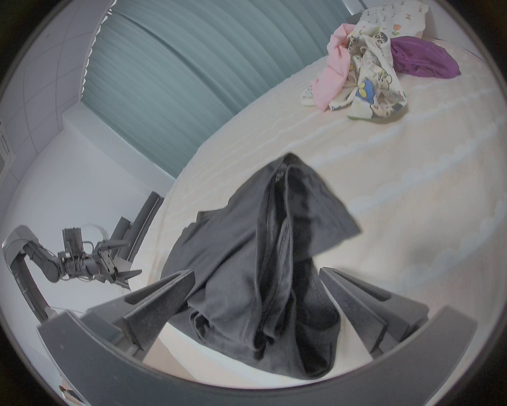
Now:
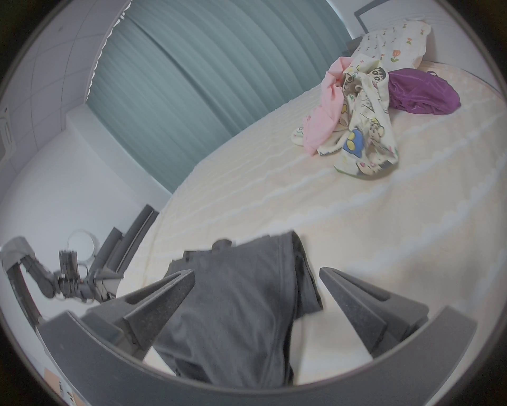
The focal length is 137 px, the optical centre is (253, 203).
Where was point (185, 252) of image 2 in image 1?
[199, 213]
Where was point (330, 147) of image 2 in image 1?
[341, 102]
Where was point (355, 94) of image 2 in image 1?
[360, 55]
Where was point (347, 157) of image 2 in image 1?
[360, 102]
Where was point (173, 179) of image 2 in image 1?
[177, 165]
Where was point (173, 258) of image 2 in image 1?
[185, 226]
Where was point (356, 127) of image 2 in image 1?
[365, 78]
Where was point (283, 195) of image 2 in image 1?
[300, 145]
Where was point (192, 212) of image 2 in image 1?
[201, 183]
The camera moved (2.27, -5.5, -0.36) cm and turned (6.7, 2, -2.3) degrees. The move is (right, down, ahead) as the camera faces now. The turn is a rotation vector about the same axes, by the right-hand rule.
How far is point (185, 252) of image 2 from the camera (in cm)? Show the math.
Same point in image 1: (199, 213)
Lens distortion: too large to triangulate
Depth by eye ≈ 26.7 cm
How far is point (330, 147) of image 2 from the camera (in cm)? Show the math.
Same point in image 1: (341, 102)
Lens distortion: too large to triangulate
Depth by eye ≈ 21.8 cm
